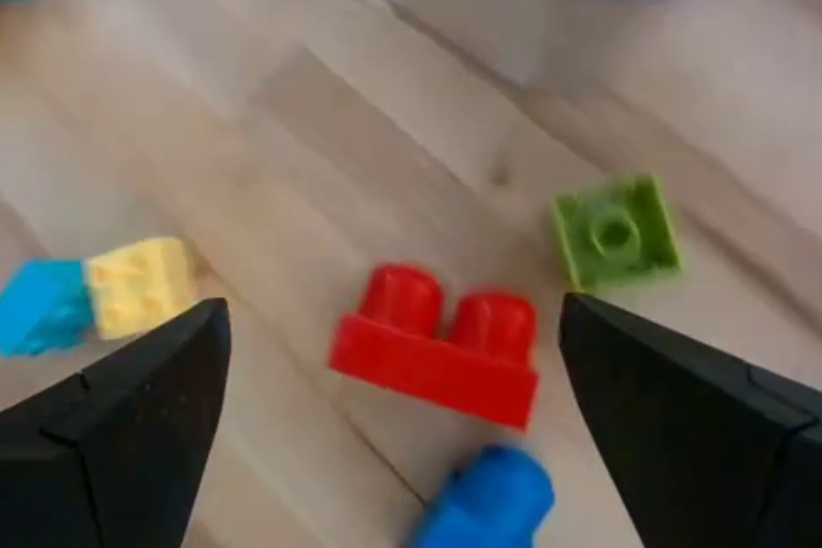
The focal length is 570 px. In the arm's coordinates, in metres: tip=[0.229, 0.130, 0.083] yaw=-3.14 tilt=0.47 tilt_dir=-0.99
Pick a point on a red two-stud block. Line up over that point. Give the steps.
Red two-stud block: pixel (437, 345)
Where the gripper would land: (458, 292)
Offset right in the image: about -0.003 m
Offset up in the image: about -0.014 m
Image right, in the arm's axes = (cos(yaw), sin(yaw)) = (cos(-3.14), sin(-3.14)) = (-1.000, -0.002)
Image up, in the arm's axes = (-sin(yaw), cos(yaw)) = (0.002, -1.000)
Move = offset right * image right + offset up * image up = -0.003 * (-1.000, -0.002) + (-0.014) * (0.002, -1.000) = (0.003, 0.014) m
Target = tip + move = (0.229, 0.130) + (0.003, 0.014) = (0.232, 0.144) m
Distance to move = sqrt(0.003^2 + 0.014^2) = 0.014 m
Lined up to begin with (within 0.02 m)? 0.014 < 0.02, so yes
